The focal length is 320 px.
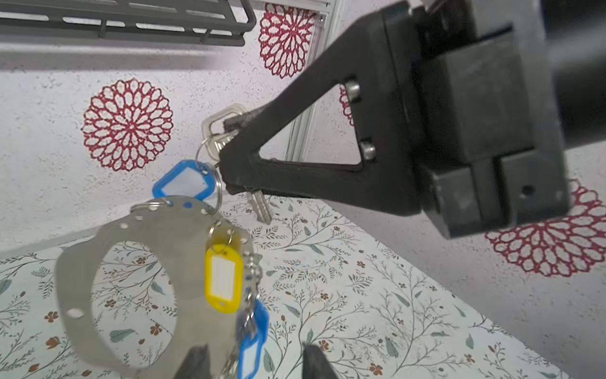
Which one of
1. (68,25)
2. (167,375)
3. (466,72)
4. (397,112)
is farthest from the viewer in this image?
(68,25)

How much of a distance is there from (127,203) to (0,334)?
0.298 meters

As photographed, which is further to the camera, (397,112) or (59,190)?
(59,190)

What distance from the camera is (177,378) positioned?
0.076 metres

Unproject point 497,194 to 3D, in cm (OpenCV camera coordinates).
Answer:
(4.9, 0.1, 9.2)

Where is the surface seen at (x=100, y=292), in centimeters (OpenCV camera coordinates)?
(-30.5, 14.5, 45.0)

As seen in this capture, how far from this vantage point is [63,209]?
529mm

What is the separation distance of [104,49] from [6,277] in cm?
36.0

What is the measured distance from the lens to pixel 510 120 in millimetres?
84

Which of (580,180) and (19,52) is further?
(580,180)

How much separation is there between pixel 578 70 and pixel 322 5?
742mm

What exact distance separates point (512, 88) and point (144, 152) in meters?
0.635

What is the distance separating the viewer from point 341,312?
55.4cm

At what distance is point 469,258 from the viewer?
2.317ft

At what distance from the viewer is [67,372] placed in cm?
35.7

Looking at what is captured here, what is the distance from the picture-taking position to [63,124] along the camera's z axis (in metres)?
0.472

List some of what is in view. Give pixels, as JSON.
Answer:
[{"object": "keyring", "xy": [79, 291]}, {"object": "silver key", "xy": [260, 206]}]

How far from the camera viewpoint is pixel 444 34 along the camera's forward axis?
9.9 centimetres
